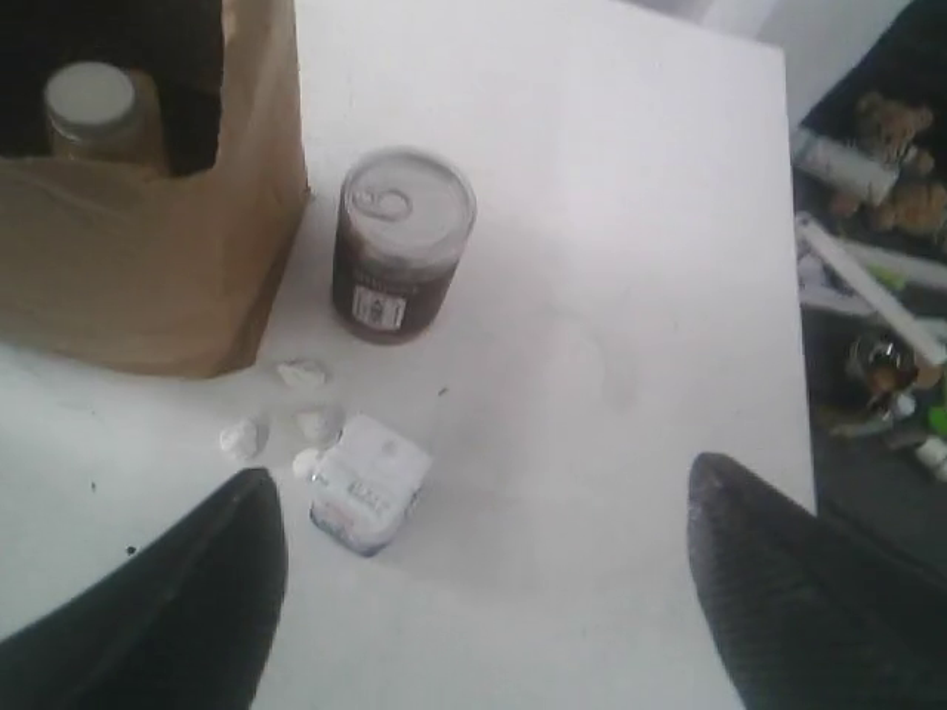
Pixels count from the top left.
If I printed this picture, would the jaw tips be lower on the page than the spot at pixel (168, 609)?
No.
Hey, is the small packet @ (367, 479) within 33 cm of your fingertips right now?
Yes.
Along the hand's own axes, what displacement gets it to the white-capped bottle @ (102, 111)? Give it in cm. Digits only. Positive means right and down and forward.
(-16.2, -4.8, 23.8)
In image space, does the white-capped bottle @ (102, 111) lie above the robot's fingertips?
Yes.
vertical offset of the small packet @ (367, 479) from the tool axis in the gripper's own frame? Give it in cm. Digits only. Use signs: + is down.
11.2
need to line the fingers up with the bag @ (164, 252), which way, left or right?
left
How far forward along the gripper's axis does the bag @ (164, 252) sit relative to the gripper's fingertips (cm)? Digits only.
16.7
